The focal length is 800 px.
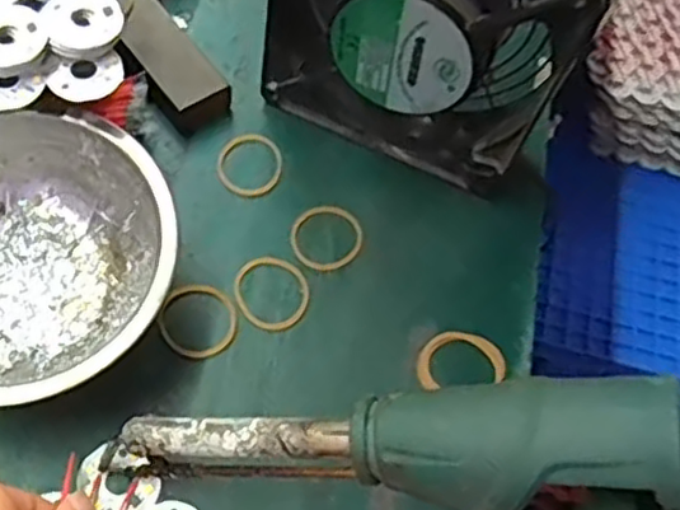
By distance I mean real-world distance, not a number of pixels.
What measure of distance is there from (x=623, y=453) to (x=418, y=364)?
132 millimetres

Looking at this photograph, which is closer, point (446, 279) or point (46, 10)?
point (46, 10)

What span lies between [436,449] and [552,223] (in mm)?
785

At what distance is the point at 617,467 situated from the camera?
210mm

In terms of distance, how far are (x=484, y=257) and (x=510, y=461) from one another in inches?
6.42

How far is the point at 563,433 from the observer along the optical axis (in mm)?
217

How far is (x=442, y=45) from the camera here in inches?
12.85

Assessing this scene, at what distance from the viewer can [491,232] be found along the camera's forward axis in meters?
0.38

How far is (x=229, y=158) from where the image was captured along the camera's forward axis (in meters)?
0.38

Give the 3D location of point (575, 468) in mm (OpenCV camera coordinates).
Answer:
(58, 55, 213)

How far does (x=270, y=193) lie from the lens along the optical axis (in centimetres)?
37.2

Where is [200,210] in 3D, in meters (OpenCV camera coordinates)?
(-0.064, -0.020, 0.359)

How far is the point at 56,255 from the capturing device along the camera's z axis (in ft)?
1.08

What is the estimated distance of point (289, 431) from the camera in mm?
250

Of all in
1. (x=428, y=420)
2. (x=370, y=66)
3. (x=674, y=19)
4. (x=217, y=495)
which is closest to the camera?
(x=428, y=420)

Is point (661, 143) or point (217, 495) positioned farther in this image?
point (661, 143)

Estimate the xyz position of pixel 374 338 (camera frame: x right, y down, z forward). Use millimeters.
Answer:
(13, 36, 342)

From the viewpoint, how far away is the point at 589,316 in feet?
3.07

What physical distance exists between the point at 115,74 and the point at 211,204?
7.6 cm

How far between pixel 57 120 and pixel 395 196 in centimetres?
15.5

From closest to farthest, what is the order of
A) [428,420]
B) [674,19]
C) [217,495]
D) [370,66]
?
[428,420] < [217,495] < [370,66] < [674,19]

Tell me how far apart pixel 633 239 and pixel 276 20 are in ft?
2.44
